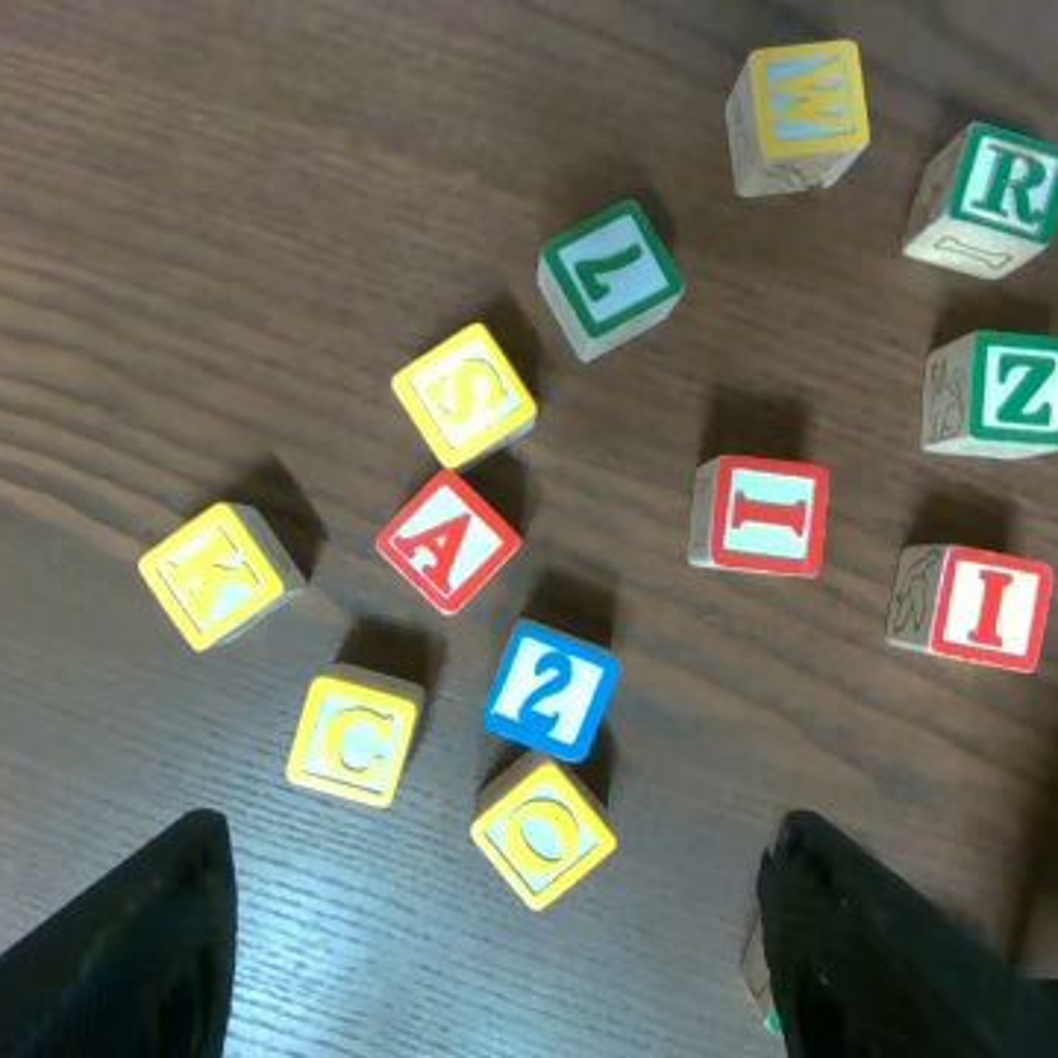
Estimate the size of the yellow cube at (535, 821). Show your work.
Physical size: about 3.4 cm
Edge pixels: (499, 780), (584, 878)
Apparent size = sqrt((584 - 499)^2 + (878 - 780)^2) = 130 px
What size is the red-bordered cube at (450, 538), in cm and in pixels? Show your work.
Physical size: about 2.9 cm
Edge pixels: (410, 579), (487, 502)
Apparent size = sqrt((487 - 410)^2 + (579 - 502)^2) = 109 px
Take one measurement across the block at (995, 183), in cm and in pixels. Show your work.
Physical size: about 3.9 cm
Edge pixels: (968, 275), (1010, 134)
Apparent size = sqrt((1010 - 968)^2 + (275 - 134)^2) = 147 px
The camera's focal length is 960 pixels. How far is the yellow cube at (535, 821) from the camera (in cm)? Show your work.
Distance = focal length * physical size / apparent size = 960 * 3.4 / 130 = 25.1 cm
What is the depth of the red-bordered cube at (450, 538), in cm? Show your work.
Distance = focal length * physical size / apparent size = 960 * 2.9 / 109 = 25.5 cm
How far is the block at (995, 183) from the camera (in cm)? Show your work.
Distance = focal length * physical size / apparent size = 960 * 3.9 / 147 = 25.5 cm
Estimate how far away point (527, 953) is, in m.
0.283
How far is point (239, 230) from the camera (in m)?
0.290
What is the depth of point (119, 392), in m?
0.289
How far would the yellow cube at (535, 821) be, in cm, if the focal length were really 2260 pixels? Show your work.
Distance = focal length * physical size / apparent size = 2260 * 3.4 / 130 = 59.1 cm
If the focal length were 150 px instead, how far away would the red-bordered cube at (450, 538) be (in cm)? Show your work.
Distance = focal length * physical size / apparent size = 150 * 2.9 / 109 = 4.0 cm
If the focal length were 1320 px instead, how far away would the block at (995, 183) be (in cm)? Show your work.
Distance = focal length * physical size / apparent size = 1320 * 3.9 / 147 = 35.0 cm
